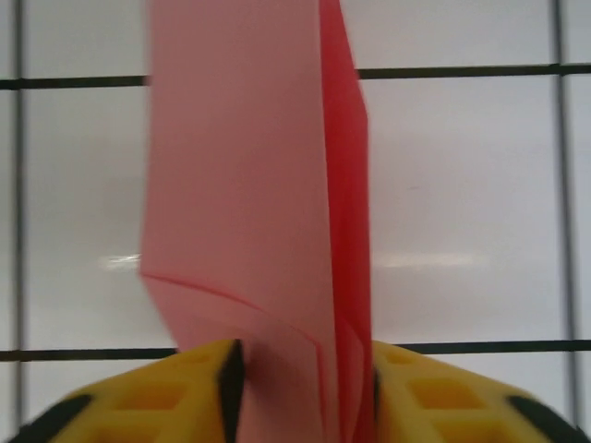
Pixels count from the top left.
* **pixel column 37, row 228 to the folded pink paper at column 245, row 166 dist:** 8.1 cm
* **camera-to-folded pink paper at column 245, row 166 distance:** 12.8 cm
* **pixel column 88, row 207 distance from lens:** 13.3 cm
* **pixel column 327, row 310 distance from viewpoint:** 12.0 cm
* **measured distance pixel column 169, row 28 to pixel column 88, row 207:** 7.2 cm
